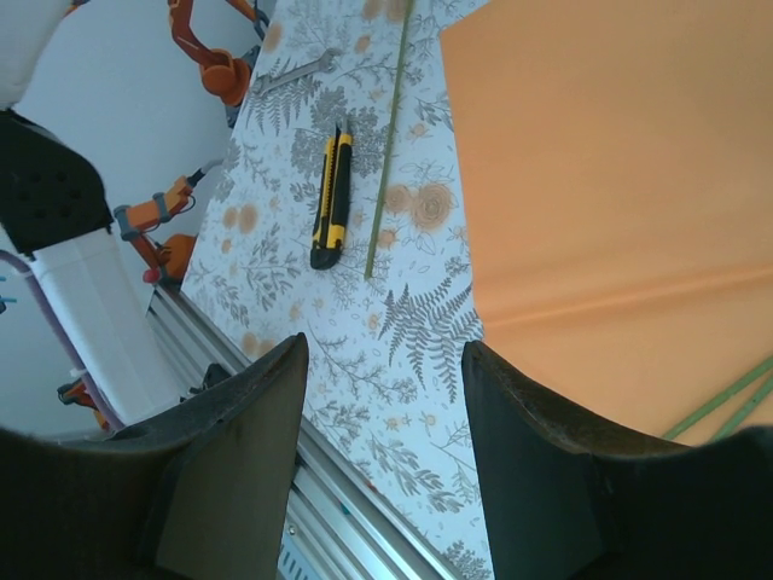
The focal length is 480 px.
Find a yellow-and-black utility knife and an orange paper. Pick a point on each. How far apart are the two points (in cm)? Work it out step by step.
Yellow-and-black utility knife: pixel (329, 236), depth ~ 48.4 cm
Orange paper: pixel (612, 120), depth ~ 33.8 cm
Difference in the image plane ~ 23.1 cm
Depth difference = 48.4 - 33.8 = 14.6 cm
Total distance = sqrt(difference in the image plane**2 + depth difference**2) = sqrt(23.1**2 + 14.6**2) = 27.3 cm
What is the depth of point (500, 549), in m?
0.10
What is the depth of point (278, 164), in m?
0.58
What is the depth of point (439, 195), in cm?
42.6
